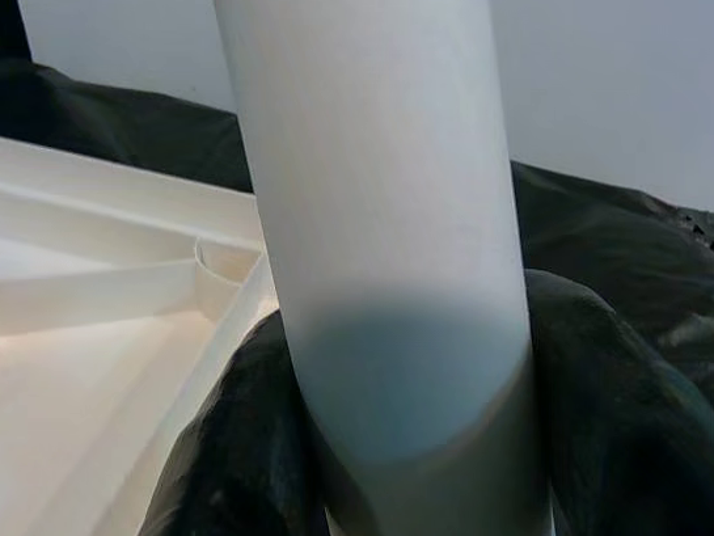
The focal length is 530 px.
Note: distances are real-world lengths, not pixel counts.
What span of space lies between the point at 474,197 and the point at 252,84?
0.095 ft

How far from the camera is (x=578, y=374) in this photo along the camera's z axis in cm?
6.2

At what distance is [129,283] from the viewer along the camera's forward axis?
0.28 meters

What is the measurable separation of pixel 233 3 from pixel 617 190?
20.16 inches

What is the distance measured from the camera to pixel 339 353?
0.208 ft

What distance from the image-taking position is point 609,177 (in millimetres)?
494

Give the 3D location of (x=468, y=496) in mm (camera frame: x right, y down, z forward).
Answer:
(14, 28, 66)

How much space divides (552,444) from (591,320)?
16mm

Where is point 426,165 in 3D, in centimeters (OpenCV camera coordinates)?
(0.8, -1.1, 5.9)

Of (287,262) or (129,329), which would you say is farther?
(129,329)

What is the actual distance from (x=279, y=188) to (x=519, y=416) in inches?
1.61

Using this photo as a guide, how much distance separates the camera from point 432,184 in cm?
5.9

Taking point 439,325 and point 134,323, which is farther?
point 134,323

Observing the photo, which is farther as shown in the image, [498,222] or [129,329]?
[129,329]

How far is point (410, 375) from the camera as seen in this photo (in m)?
0.06

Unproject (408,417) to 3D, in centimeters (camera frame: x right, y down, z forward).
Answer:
(0.6, 1.7, 6.3)

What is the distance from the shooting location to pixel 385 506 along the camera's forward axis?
67mm

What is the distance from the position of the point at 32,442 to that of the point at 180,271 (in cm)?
11.0

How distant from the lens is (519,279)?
0.223ft

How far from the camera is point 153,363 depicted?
253 mm
